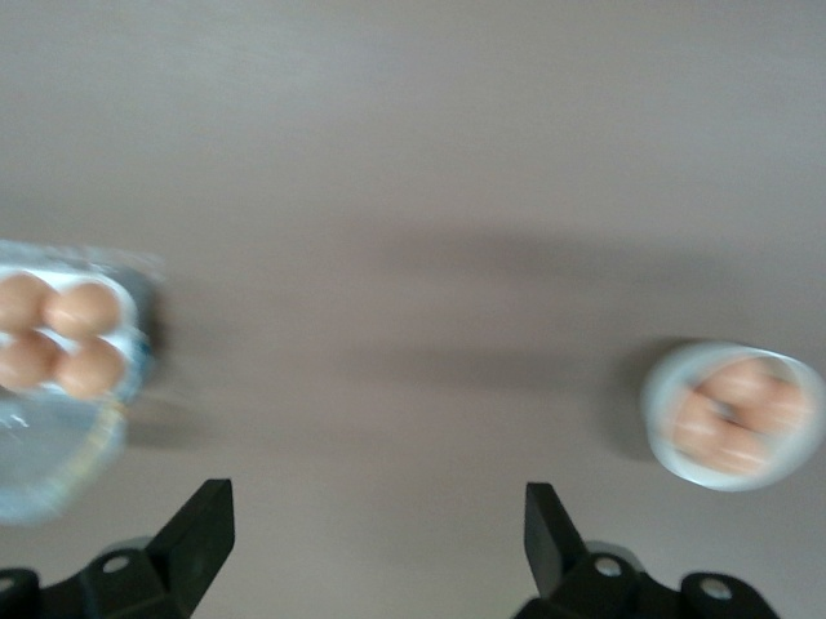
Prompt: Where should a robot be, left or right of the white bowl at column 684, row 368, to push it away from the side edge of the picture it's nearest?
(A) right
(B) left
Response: (A) right

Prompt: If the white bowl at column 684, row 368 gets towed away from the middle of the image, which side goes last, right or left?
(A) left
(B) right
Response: (A) left

